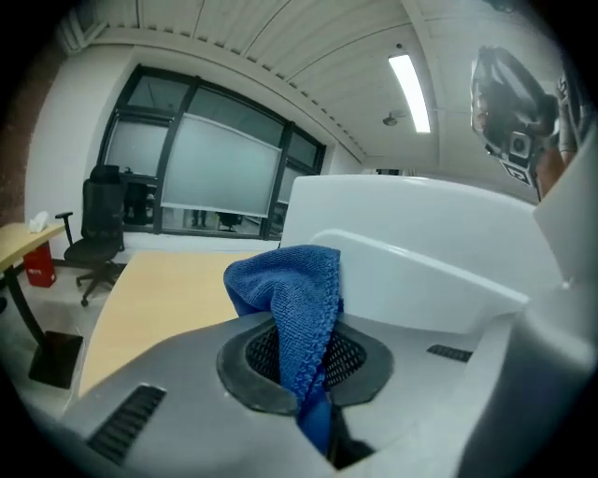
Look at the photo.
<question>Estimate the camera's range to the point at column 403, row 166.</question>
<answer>273cm, roughly.</answer>
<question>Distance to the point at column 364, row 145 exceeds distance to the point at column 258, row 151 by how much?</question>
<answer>The gap is 77cm.</answer>
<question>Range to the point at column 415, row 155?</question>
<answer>Estimated at 241cm.</answer>
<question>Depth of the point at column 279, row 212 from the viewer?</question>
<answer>Maybe 270cm.</answer>
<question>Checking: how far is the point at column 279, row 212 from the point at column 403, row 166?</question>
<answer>My estimate is 310cm.</answer>
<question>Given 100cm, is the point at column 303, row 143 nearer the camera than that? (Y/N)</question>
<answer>N</answer>
